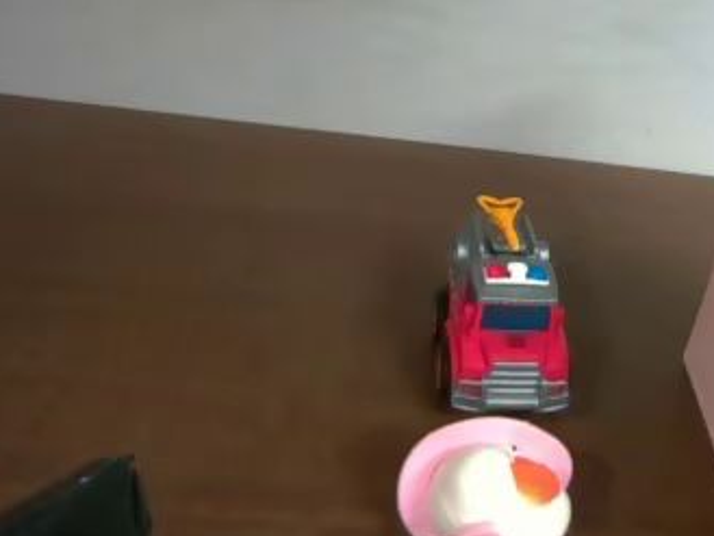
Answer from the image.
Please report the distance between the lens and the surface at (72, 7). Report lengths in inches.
Close to 24.7 inches.
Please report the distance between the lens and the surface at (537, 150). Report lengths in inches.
Close to 24.0 inches.
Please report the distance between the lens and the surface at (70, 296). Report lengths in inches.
Close to 16.7 inches.
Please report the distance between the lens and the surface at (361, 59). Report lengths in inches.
Close to 23.6 inches.
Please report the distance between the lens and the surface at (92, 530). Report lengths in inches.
Close to 3.6 inches.
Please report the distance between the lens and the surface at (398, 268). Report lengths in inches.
Close to 17.9 inches.
